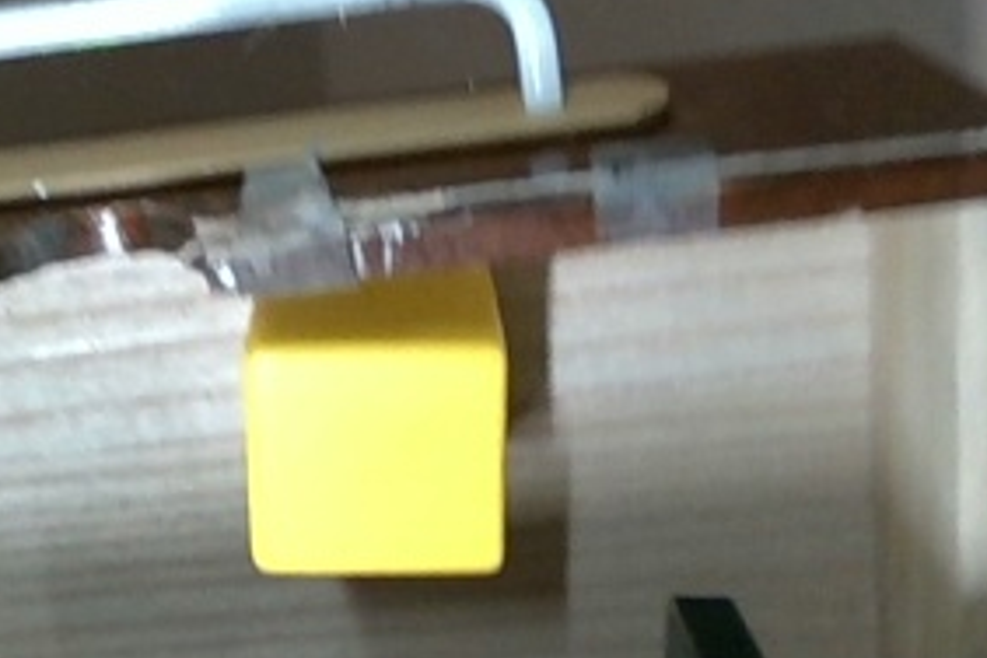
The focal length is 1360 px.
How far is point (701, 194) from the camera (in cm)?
21.9
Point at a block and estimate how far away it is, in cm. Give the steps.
Location: (379, 418)
Opposite edges: (243, 423), (509, 423)
Apparent size = 509 - 243 = 266 px
Actual size ≈ 5.1 cm
Distance from the camera = focal length * actual size / apparent size = 1360 * 5.1 / 266 = 26.1 cm
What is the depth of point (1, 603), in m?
0.33
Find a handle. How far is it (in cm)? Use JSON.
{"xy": [117, 22], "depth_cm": 25.0}
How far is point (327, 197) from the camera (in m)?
0.23
